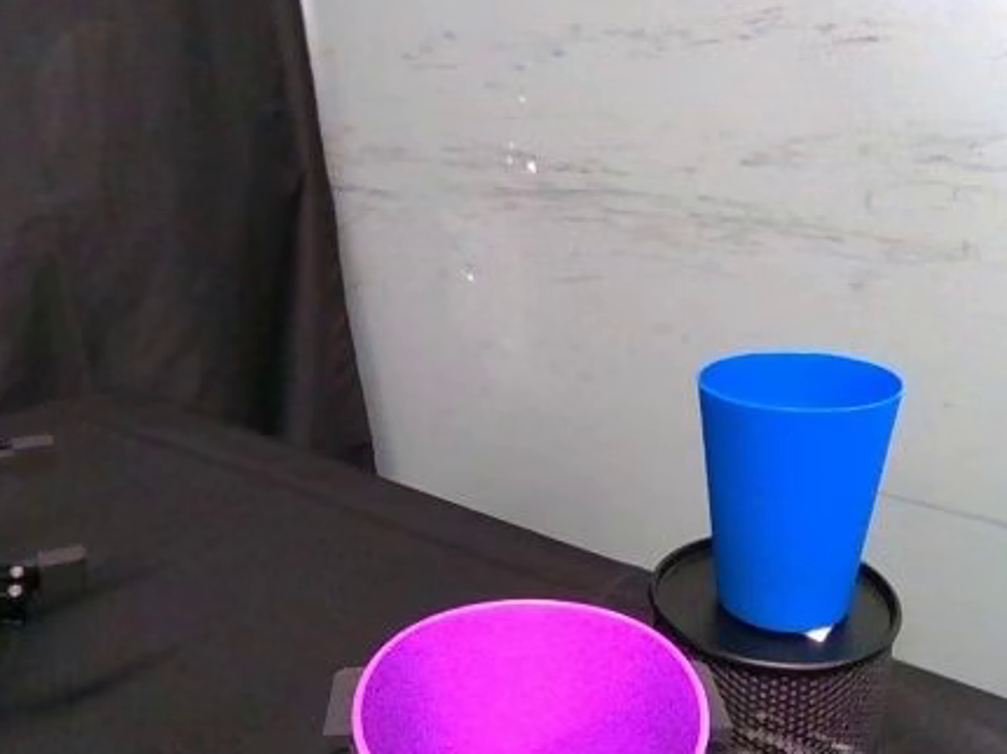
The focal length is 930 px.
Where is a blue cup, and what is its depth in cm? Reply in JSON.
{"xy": [797, 422], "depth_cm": 27.2}
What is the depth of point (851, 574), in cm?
30.1
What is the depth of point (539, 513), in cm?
97.2
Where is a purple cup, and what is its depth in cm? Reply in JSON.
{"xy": [528, 731], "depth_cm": 16.9}
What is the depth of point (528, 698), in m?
0.17
